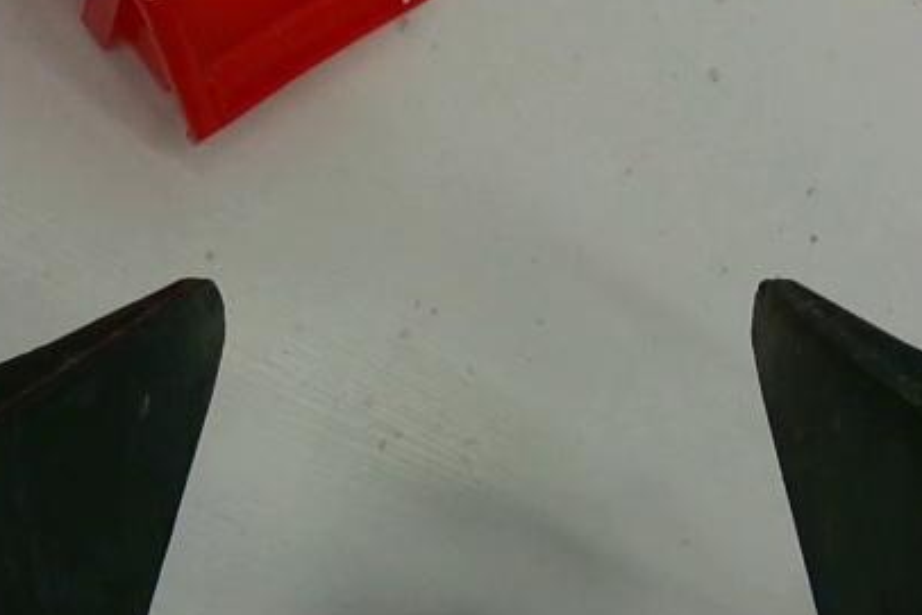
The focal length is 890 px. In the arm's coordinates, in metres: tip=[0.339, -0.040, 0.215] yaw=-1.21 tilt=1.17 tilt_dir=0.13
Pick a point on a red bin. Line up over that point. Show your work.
Red bin: pixel (300, 21)
Spot straight below the gripper: (227, 398)
Error right in the image ≈ 0.005 m
Error up in the image ≈ 0.132 m
Image right, in the arm's axes = (cos(yaw), sin(yaw)) = (cos(-1.21), sin(-1.21)) = (0.353, -0.936)
Image up, in the arm's axes = (-sin(yaw), cos(yaw)) = (0.936, 0.353)
Move = error right × image right + error up × image up = 0.005 × (0.353, -0.936) + 0.132 × (0.936, 0.353) = (0.125, 0.042) m
Goal = tip + move = (0.339, -0.040) + (0.125, 0.042) = (0.464, 0.002) m
Length of the move = √(0.125² + 0.042²) = 0.132 m
Lined up already (within 0.02 m)? 0.132 ≥ 0.02, so no
